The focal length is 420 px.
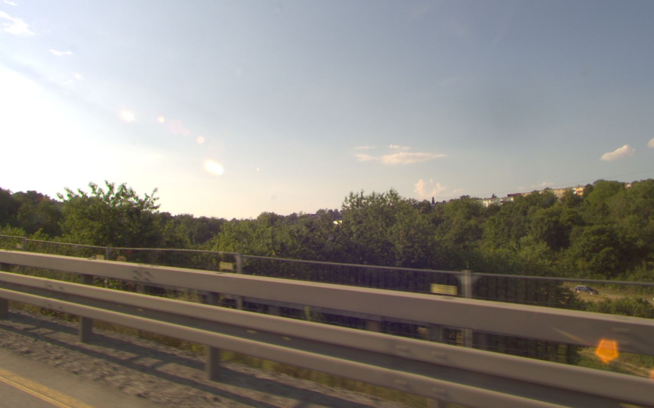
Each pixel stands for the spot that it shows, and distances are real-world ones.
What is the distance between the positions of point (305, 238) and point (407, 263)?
7596 mm

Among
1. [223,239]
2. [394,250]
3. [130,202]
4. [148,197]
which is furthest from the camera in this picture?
[223,239]

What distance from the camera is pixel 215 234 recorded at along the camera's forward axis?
2901cm

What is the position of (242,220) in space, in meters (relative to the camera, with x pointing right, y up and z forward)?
(-6.16, -1.15, 30.56)

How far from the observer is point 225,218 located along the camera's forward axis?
95.9ft

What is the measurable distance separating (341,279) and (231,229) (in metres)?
9.38

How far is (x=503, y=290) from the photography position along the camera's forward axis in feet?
103

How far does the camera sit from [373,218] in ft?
103

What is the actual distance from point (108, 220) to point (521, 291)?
2683 centimetres

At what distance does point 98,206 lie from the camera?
65.5 feet

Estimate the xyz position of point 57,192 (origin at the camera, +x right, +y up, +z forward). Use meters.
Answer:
(-13.41, 0.53, 20.67)

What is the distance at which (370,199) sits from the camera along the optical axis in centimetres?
3274

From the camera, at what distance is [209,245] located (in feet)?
80.0

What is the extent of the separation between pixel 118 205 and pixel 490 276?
26.6 m

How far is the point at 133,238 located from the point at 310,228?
9.58 metres

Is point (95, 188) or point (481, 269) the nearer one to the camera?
point (95, 188)

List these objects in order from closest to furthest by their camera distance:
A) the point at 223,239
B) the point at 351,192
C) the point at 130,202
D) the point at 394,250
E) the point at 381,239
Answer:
1. the point at 130,202
2. the point at 394,250
3. the point at 223,239
4. the point at 381,239
5. the point at 351,192

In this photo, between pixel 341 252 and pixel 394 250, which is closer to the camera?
pixel 341 252

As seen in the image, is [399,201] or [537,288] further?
[399,201]

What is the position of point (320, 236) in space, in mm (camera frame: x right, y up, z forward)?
(-378, -1939, 25928)

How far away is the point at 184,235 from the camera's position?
24.0 metres

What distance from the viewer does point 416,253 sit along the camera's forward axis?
2719 cm

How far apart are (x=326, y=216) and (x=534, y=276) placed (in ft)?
57.3
